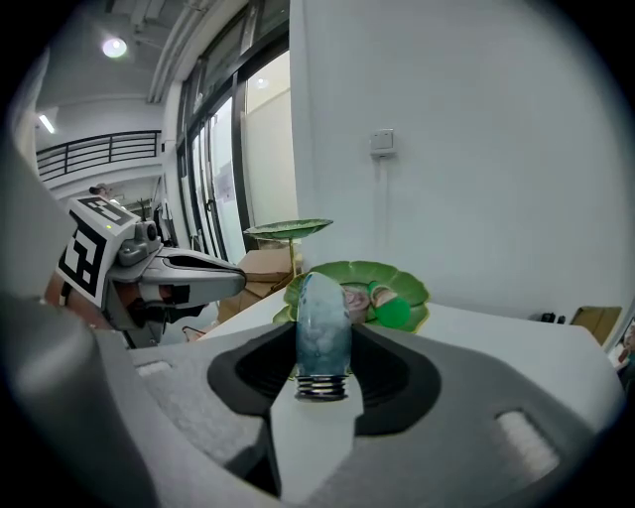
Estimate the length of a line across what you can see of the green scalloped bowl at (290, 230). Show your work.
Physical size ≈ 13.7 cm
Opposite edges: (246, 234), (325, 226)
Apparent size = √((325 - 246)² + (234 - 226)²) = 79 px
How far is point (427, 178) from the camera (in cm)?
39.3
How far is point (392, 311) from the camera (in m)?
0.141
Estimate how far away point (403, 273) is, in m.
0.234
